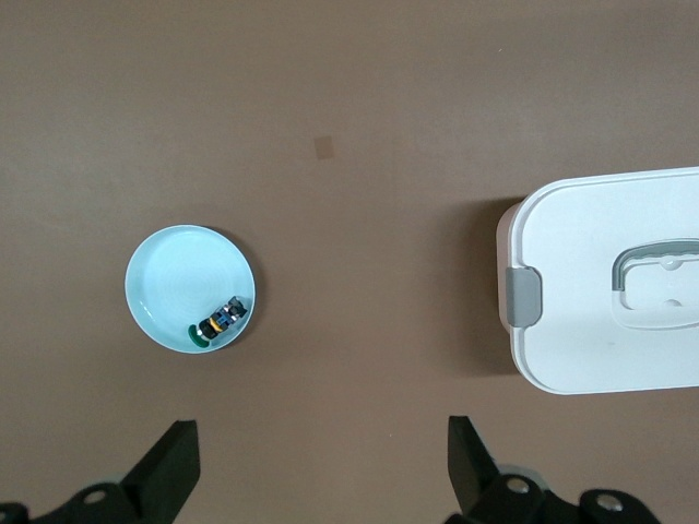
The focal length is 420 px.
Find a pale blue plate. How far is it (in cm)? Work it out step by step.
Location: (174, 273)
Endpoints: (143, 242), (238, 337)
Span in the image = sqrt((238 - 143)**2 + (337 - 242)**2) = 134 px
Physical span ~ 18.8 cm
Depth = focal length * physical span / span in the image = 420 * 18.8 / 134 = 58.9 cm
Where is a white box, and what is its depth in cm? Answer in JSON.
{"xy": [594, 295], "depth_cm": 44.1}
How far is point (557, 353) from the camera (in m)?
0.45
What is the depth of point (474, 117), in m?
0.57
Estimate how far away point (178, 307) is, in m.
0.61
